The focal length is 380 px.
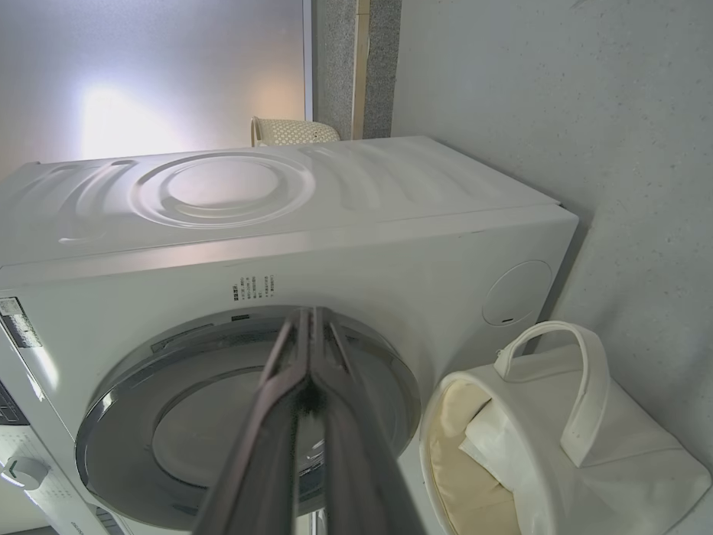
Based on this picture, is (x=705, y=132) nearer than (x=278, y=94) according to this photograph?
Yes

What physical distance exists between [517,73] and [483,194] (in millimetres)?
240

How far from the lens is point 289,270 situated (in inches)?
16.82

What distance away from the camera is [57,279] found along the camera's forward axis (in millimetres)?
347

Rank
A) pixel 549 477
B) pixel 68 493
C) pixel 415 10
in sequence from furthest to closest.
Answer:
1. pixel 415 10
2. pixel 68 493
3. pixel 549 477

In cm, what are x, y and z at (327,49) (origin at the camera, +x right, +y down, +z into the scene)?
(-9.0, -65.2, 111.0)

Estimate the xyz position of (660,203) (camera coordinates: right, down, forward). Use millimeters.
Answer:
(349, -74, 465)

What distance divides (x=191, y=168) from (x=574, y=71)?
22.96 inches

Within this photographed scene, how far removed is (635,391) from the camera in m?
0.52

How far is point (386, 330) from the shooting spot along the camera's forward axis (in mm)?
531

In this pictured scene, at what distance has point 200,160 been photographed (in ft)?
2.05

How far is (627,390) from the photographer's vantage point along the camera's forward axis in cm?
52.7

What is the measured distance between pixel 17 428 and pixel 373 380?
0.47m

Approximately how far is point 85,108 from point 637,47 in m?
1.34

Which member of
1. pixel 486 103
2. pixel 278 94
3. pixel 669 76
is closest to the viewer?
pixel 669 76

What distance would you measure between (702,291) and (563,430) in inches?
8.36

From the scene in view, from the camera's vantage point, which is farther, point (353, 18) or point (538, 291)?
point (353, 18)

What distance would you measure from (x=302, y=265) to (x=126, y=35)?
43.46 inches

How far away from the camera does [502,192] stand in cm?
59.7

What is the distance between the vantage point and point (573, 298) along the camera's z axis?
596 mm

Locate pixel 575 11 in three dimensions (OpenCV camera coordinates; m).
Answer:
(0.299, -0.350, 0.534)

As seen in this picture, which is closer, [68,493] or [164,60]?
[68,493]

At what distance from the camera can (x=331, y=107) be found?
1144 millimetres
